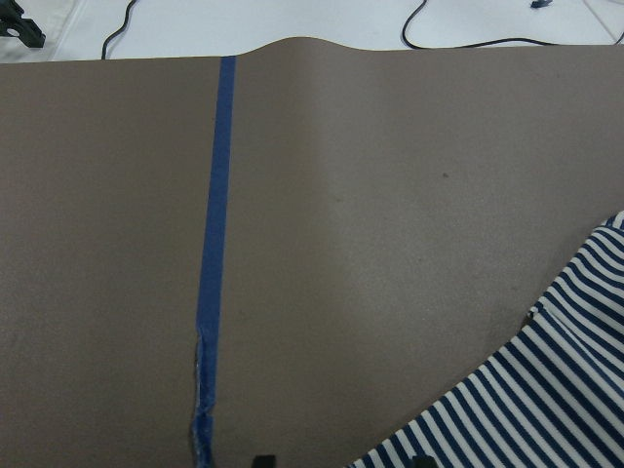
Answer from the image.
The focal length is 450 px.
<question>Depth reading at the surface at [125, 344]? Reply in plain English.</question>
<answer>Looks like 191 millimeters.</answer>
<question>Along the viewing direction, how far away is the surface at [328, 264]? Reply in plain English.</question>
<answer>About 213 millimeters from the camera.</answer>
<question>Taking depth into account, what's the distance between the surface at [34, 336] and the surface at [125, 344]? Reply in plain English.</question>
<answer>roughly 40 millimeters</answer>
